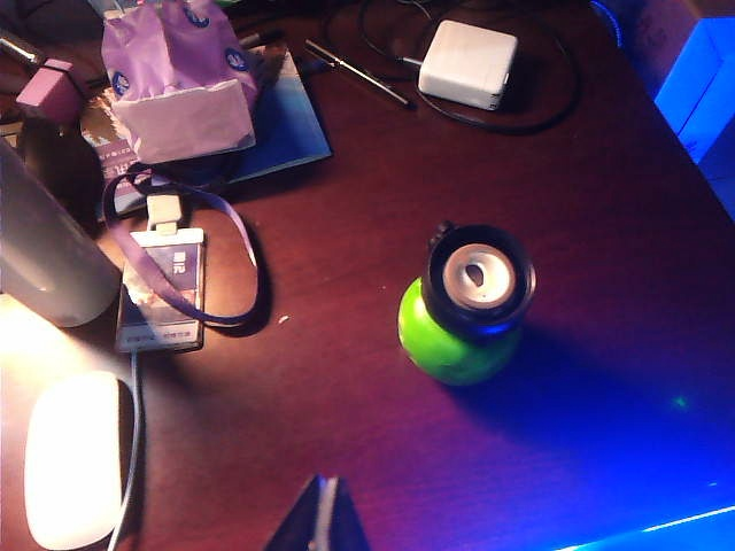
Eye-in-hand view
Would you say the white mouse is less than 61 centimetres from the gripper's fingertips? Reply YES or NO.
YES
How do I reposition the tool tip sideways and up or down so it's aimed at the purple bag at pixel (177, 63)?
left by 14.7 centimetres, up by 2.8 centimetres
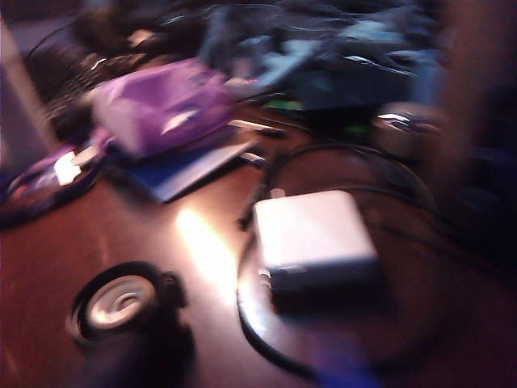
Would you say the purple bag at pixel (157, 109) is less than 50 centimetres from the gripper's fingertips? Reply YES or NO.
YES
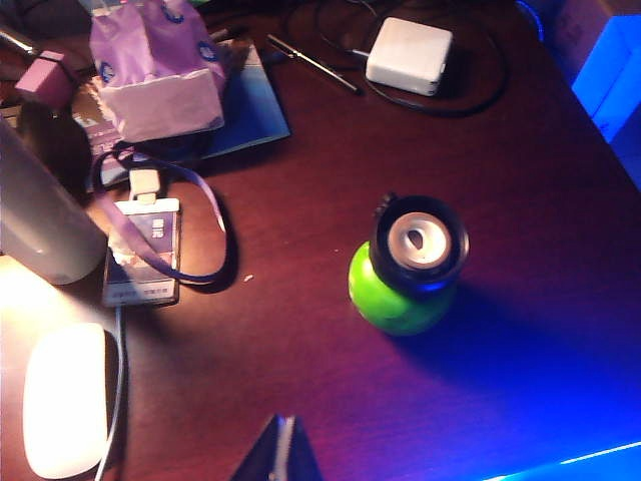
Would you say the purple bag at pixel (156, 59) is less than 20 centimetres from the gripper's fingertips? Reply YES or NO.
NO
